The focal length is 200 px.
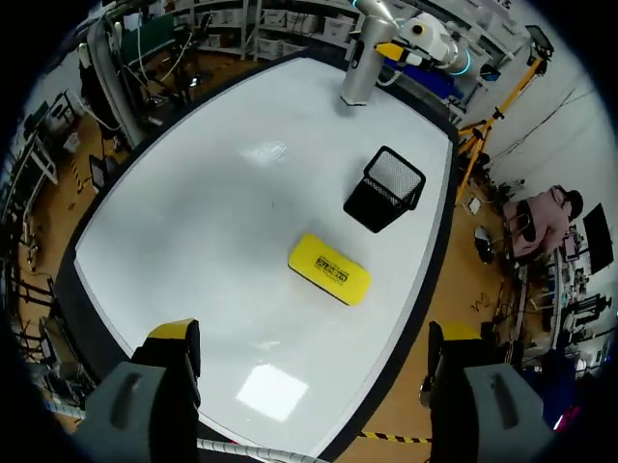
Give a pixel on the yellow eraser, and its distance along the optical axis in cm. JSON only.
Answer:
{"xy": [329, 270], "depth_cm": 25.9}

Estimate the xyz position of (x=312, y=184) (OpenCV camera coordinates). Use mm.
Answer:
(-3, -84, 326)

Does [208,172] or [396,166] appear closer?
[396,166]

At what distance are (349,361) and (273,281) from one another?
15.6 cm

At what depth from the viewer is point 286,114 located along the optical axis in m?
0.377

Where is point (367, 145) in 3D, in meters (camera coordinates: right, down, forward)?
(0.112, -0.191, 0.386)

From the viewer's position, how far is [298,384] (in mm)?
221

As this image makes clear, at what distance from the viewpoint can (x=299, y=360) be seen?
234 mm

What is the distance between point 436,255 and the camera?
0.331 metres

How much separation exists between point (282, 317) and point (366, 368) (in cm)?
14.5

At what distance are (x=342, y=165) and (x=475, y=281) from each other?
5.516 feet

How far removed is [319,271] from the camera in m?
0.257

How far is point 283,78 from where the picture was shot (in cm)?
43.2

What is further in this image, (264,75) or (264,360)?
(264,75)

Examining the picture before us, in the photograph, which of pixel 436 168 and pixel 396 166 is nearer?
pixel 396 166

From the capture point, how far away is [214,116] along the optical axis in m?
0.347

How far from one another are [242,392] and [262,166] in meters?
0.350

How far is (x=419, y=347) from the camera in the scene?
1.039 m
